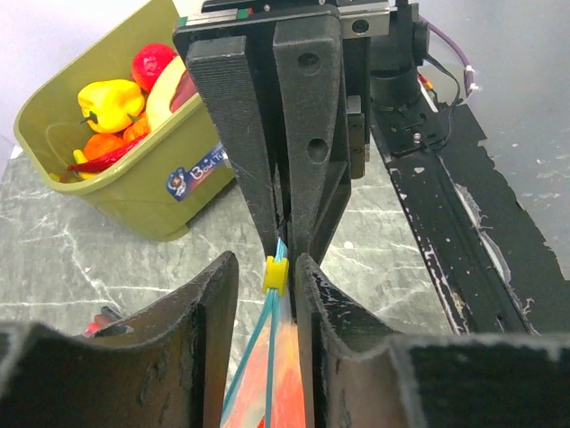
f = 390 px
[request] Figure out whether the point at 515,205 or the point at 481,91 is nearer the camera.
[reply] the point at 515,205
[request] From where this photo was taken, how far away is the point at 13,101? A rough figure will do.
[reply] 0.76 m
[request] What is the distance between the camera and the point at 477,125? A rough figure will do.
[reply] 0.48 m
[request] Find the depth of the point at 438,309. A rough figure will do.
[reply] 0.39 m
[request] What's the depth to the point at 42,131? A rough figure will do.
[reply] 0.55 m
